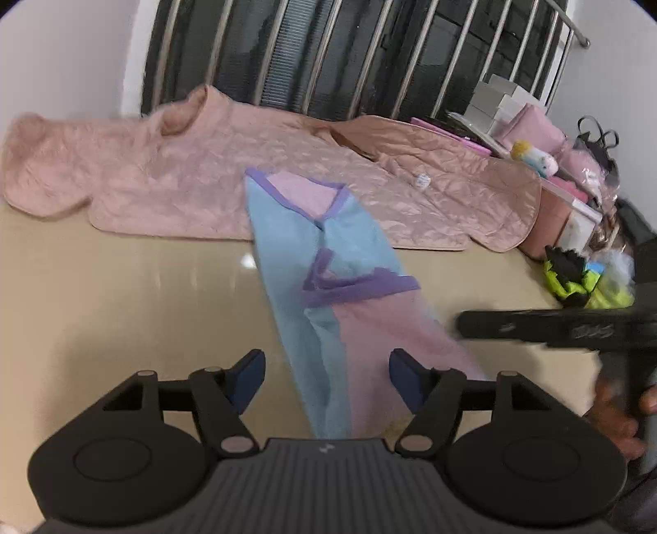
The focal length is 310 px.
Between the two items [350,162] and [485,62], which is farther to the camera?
[485,62]

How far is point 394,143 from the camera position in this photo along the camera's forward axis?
669 mm

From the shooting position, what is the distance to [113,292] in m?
0.193

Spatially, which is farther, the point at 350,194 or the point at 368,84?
the point at 368,84

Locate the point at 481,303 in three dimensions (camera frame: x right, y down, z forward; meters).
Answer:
(0.174, 0.027, 0.321)

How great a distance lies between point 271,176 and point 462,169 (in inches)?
17.89

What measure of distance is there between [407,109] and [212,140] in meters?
0.608

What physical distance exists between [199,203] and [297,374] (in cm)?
22.2

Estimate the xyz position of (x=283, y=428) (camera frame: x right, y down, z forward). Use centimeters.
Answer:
(-2.5, 8.2, 15.6)

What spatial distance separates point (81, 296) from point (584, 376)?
0.516 meters

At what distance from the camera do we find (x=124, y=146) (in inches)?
15.50

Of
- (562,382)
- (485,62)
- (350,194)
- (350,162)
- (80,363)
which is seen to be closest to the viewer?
(80,363)

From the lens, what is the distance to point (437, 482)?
0.150 ft

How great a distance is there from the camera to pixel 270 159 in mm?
486

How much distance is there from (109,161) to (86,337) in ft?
1.059

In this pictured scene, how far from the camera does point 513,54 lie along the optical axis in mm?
715

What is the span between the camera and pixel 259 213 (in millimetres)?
315

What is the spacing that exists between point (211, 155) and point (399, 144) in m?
0.438

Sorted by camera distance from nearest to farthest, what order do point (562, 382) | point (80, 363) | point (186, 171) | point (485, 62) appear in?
1. point (80, 363)
2. point (562, 382)
3. point (186, 171)
4. point (485, 62)

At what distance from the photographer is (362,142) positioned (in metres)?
0.696

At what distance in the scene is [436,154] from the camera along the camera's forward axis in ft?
2.132

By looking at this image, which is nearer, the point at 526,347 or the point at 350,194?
the point at 526,347

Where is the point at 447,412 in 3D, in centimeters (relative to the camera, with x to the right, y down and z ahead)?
(3.1, 3.5, 7.2)
